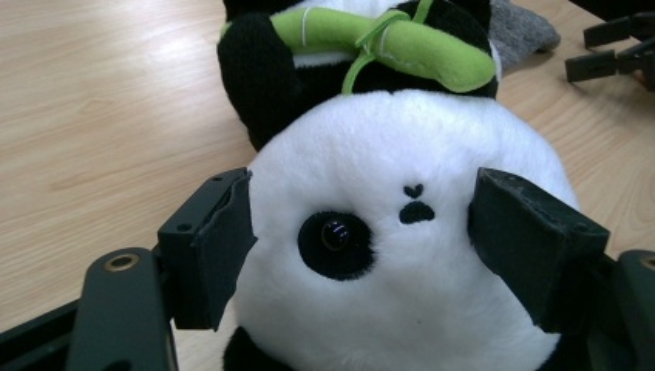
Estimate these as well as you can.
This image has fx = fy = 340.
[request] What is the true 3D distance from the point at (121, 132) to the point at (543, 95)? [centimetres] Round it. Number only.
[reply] 37
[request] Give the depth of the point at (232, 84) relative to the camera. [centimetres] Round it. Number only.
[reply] 16
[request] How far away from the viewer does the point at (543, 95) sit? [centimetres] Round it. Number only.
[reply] 33
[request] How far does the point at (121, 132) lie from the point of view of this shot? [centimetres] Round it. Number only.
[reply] 22
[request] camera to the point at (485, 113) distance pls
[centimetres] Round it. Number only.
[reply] 12
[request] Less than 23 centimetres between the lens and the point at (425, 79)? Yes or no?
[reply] Yes.
